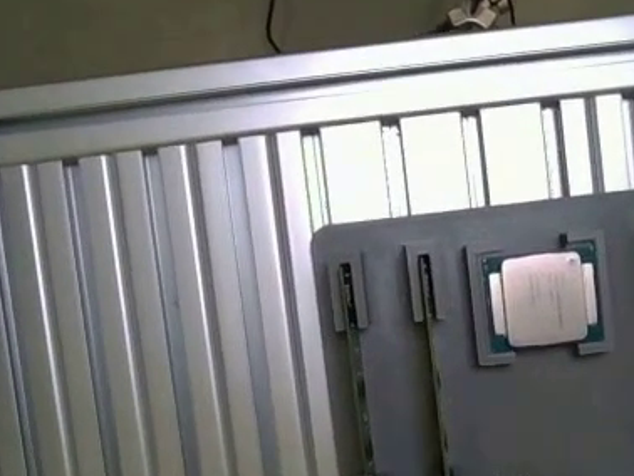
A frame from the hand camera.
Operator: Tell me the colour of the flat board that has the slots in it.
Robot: The board is dark grey.
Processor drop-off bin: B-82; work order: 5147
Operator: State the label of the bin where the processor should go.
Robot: The processor should go in bin B-82.
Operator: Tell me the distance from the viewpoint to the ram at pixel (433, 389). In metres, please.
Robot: 0.31 meters
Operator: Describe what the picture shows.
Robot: A grey board holding a processor chip and two thin upright circuit boards rests on a ridged silver metal surface.
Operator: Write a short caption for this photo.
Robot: Computer parts beside a ridged metal surface
